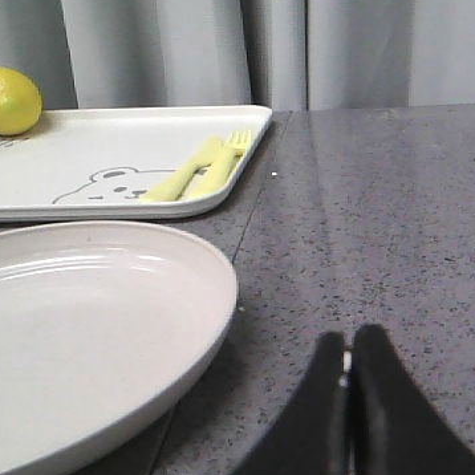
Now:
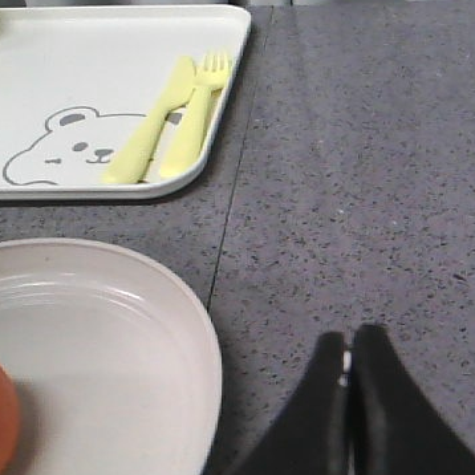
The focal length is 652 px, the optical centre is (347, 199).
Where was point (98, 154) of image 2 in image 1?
[135, 193]
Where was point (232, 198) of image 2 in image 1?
[250, 218]
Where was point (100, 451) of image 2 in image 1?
[125, 364]
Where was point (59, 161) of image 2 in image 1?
[101, 197]
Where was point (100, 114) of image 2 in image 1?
[138, 171]
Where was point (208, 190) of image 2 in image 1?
[230, 214]
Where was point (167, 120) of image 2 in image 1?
[196, 173]
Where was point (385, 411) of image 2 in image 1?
on the gripper
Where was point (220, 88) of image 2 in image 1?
[243, 152]
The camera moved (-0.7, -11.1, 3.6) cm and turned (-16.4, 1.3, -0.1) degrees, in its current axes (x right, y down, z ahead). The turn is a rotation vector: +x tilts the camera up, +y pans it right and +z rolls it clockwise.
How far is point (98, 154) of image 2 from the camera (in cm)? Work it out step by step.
Same point in image 1: (135, 193)
Lens distortion: small
Corrected for the turn = (135, 193) rotated by (16.4, -1.3, 0.1) degrees = (109, -1)
Disparity in y = -1 − 154 = -155 px
Pixels from centre = -1 − 199 = -200 px
Depth = (focal length × move down − pixels from centre × move ahead) ÷ disparity = (652 × (-11.1) − (-200) × 3.6) ÷ (-155) = (-7237.2 − (-720)) ÷ (-155) = -6517.2 ÷ (-155) = 42.0 cm
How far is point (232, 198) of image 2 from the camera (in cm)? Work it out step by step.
Same point in image 1: (250, 218)
Lens distortion: small
Corrected for the turn = (250, 218) rotated by (16.4, -1.3, 0.1) degrees = (231, 27)
Disparity in y = 27 − 198 = -171 px
Pixels from centre = 27 − 199 = -172 px
Depth = (focal length × move down − pixels from centre × move ahead) ÷ disparity = (652 × (-11.1) − (-172) × 3.6) ÷ (-171) = (-7237.2 − (-619.2)) ÷ (-171) = -6618 ÷ (-171) = 38.7 cm
